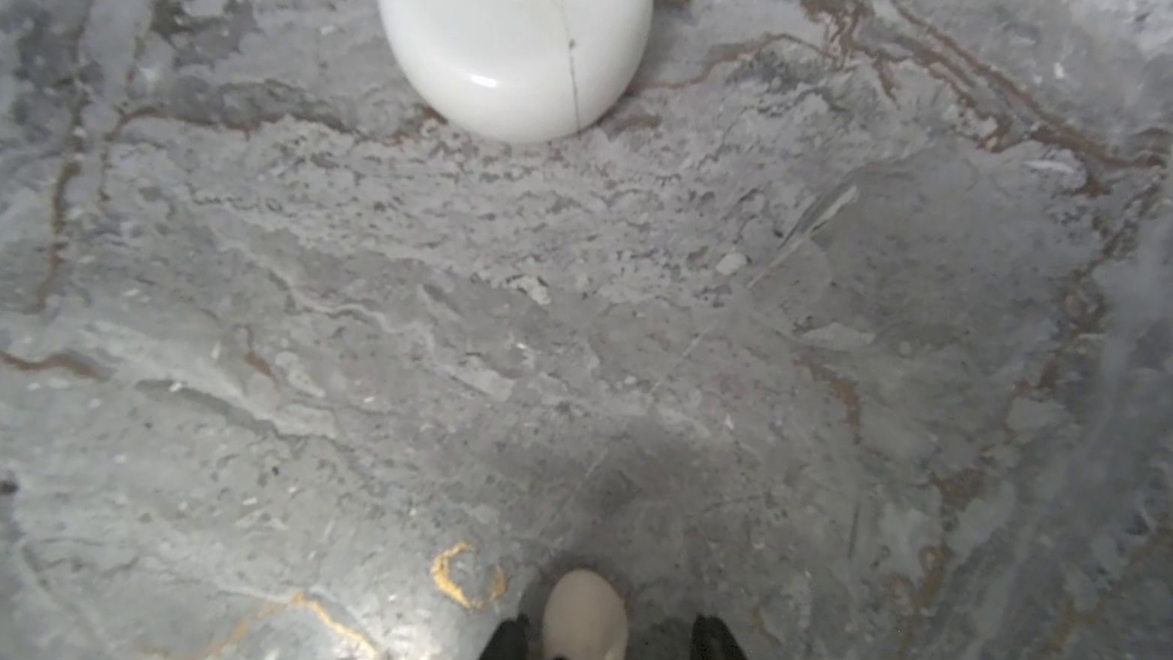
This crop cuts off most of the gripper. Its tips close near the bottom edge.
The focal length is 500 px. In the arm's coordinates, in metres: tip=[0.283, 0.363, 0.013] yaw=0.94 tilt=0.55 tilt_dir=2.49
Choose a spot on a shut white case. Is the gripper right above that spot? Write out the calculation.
Shut white case: pixel (516, 24)
Where the gripper would land: (605, 650)
Gap right in the picture ≈ -0.015 m
Gap up in the picture ≈ 0.103 m
Picture right, in the arm's axes = (cos(yaw), sin(yaw)) = (cos(0.94), sin(0.94)) = (0.590, 0.808)
Picture up, in the arm's axes = (-sin(yaw), cos(yaw)) = (-0.808, 0.590)
Move = gap right × picture right + gap up × picture up = -0.015 × (0.590, 0.808) + 0.103 × (-0.808, 0.590) = (-0.092, 0.049) m
New position = tip + move = (0.283, 0.363) + (-0.092, 0.049) = (0.191, 0.412) m
Length of the move = √((-0.092)² + 0.049²) = 0.104 m
Lined up (within 0.02 m)? 0.104 ≥ 0.02, so no
